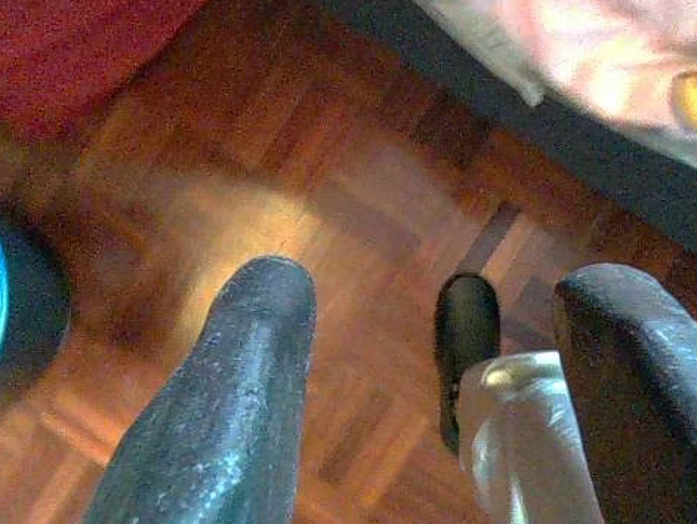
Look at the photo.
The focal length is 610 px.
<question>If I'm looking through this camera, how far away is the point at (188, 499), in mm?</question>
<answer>54</answer>
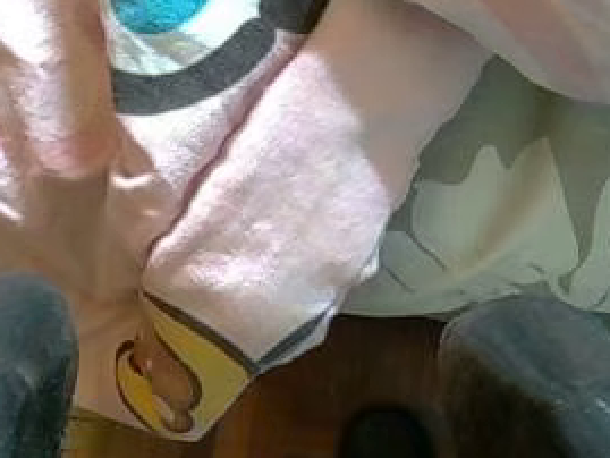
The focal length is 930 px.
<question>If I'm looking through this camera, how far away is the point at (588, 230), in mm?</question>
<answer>275</answer>
